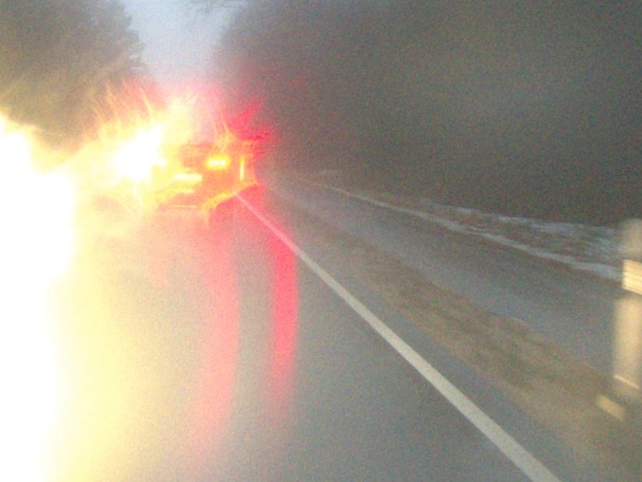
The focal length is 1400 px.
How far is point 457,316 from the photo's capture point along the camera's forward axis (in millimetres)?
12969

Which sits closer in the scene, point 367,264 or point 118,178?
point 367,264

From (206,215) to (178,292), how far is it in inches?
57.1

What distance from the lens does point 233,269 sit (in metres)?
26.0

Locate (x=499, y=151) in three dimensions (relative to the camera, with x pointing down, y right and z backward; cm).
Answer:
(-267, 550, -4372)

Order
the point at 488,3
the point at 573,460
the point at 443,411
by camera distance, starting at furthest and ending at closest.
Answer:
the point at 488,3 > the point at 443,411 > the point at 573,460

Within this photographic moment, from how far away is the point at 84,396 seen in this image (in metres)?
8.43

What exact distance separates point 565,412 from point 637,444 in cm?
92

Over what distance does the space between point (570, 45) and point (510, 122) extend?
360 centimetres

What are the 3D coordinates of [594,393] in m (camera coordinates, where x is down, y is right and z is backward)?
(0.91, 1.73, -9.12)

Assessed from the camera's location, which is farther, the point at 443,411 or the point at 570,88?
the point at 570,88

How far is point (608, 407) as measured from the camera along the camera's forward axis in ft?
28.5

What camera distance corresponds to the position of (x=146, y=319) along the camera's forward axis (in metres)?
25.8

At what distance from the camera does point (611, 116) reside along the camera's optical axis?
8.64m

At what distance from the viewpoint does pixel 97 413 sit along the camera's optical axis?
26.6ft

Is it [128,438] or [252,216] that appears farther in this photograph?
[252,216]

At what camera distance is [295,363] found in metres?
9.93

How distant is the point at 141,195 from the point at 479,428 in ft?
60.1

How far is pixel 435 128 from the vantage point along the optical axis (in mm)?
60444

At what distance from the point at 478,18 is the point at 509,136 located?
4.06 m

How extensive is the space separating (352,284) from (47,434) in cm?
801

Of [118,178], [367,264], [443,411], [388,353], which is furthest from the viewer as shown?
[118,178]

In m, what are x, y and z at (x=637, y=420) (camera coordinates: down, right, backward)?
(0.98, 1.83, -8.40)
